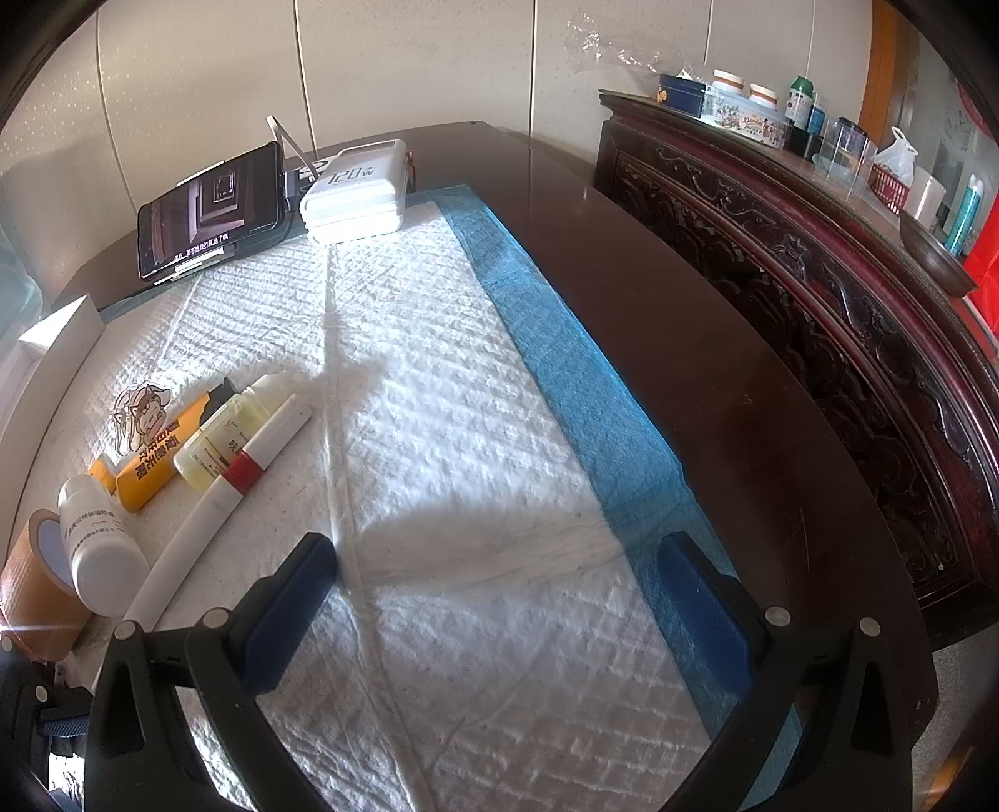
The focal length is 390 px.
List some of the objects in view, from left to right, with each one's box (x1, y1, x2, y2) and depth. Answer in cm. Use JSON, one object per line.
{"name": "white disposable underpad", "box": [19, 203, 708, 812], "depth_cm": 9.6}
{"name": "white marker pen", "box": [125, 394, 311, 631], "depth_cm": 10.2}
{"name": "clear bottle", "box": [174, 372, 292, 492], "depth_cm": 11.4}
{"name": "white box", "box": [300, 139, 409, 245], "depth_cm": 20.7}

